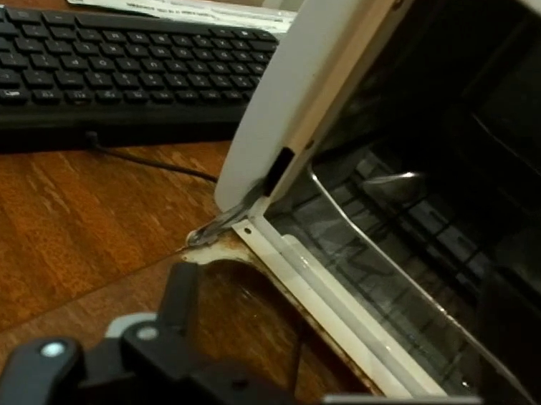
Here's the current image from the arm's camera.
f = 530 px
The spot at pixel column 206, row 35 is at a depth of forty-four centimetres.
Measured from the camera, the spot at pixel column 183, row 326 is twelve centimetres away.
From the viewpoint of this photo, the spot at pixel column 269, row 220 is thirty centimetres away.
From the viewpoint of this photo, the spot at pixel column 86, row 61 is thirty-five centimetres away.
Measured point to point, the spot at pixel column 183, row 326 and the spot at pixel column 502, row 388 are twenty-four centimetres apart.
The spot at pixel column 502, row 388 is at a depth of thirty centimetres.
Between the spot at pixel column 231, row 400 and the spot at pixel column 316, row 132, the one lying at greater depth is the spot at pixel column 316, row 132.
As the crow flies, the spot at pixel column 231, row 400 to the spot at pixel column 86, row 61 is thirty-one centimetres.
